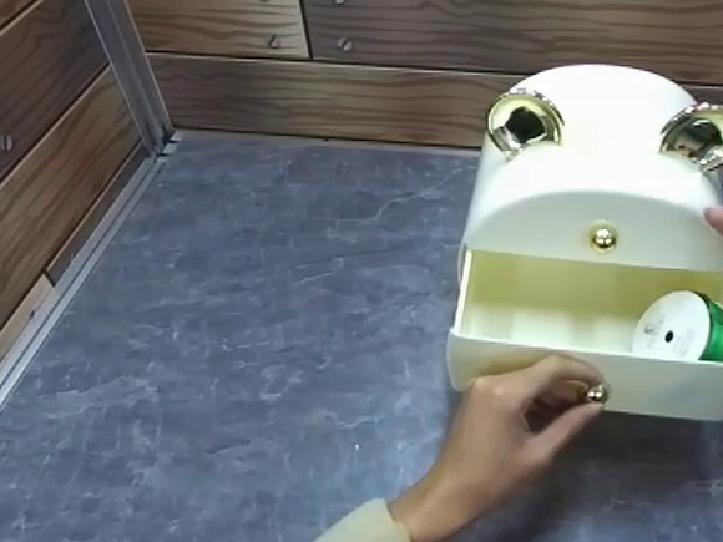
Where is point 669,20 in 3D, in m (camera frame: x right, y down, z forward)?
(0.356, -0.291, 0.724)

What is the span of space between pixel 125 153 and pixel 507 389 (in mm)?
718

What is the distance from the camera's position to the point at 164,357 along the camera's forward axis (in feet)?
2.416

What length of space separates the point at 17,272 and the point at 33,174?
11.0 centimetres

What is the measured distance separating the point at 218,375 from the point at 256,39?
43.5cm

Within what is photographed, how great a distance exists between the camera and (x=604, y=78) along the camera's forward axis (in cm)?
57.7

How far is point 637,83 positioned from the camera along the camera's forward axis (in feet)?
1.848

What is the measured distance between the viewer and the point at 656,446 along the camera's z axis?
60.4 cm

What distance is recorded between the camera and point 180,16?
0.884m

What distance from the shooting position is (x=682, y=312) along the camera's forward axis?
0.513m

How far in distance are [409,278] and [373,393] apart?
14.4 centimetres

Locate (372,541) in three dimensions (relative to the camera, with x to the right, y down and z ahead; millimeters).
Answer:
(9, 173, 458)

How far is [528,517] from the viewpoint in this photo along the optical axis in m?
0.577

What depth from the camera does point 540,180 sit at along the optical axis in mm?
522

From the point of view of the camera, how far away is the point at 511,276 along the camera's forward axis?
0.625 meters

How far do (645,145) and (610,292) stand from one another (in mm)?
155

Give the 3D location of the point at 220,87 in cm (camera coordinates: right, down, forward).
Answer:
(-19.3, -25.5, 95.4)
